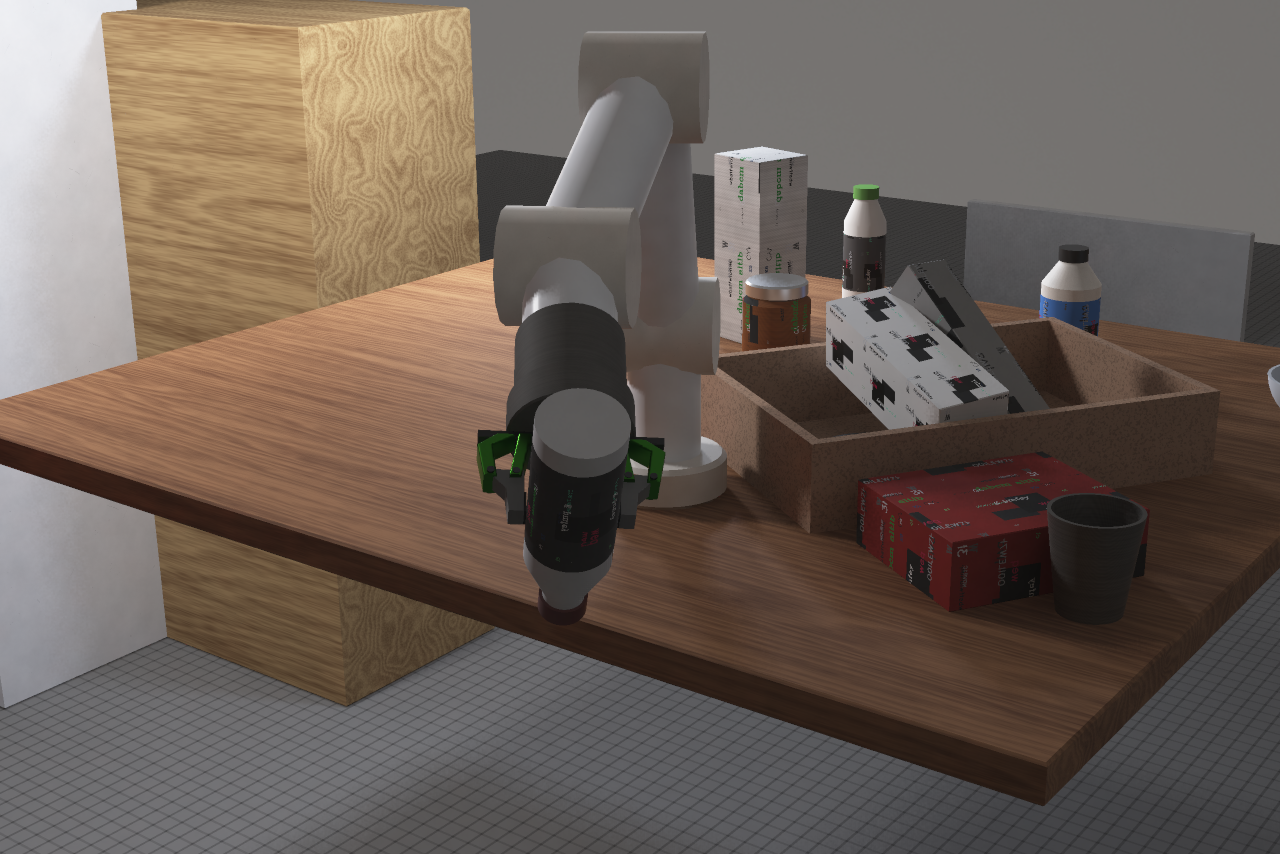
Prompt: Along the viewing direction, how far away is the bottle at (x=864, y=243)?
Response: 6.7 ft.

Prompt: distance from camera to the cup at (x=1093, y=554)?
Response: 3.9 ft.

Prompt: distance from camera to the box at (x=757, y=223)?
Response: 6.0 ft.

